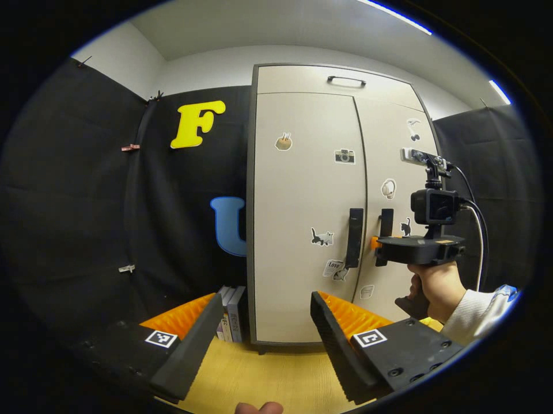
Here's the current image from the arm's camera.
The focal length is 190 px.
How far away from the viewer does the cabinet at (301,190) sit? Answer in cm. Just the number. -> 38.9
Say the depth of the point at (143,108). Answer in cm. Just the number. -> 72.9
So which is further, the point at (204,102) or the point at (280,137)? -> point at (204,102)
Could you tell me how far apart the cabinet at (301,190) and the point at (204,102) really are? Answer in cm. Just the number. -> 84.8
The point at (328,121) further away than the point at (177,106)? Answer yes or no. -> No.
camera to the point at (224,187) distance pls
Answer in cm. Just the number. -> 79.3
